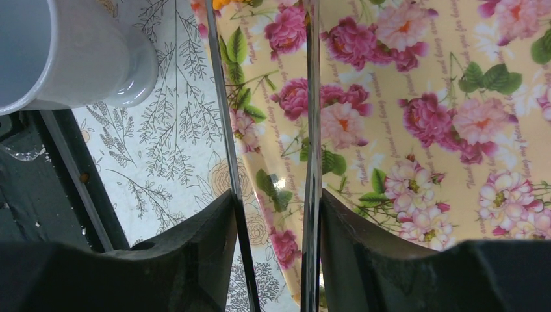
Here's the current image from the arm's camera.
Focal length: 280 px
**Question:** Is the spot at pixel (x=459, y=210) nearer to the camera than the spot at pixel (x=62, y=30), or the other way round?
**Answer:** spot at pixel (x=62, y=30)

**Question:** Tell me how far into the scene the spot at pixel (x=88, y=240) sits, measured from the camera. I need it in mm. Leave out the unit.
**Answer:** 253

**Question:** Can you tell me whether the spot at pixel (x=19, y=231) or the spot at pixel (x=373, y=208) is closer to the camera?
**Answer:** spot at pixel (x=373, y=208)

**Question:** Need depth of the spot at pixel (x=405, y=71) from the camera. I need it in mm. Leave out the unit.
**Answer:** 186

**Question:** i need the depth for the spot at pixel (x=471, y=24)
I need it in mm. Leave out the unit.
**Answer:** 176

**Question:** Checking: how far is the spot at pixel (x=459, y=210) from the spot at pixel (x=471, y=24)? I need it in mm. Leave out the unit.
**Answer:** 122

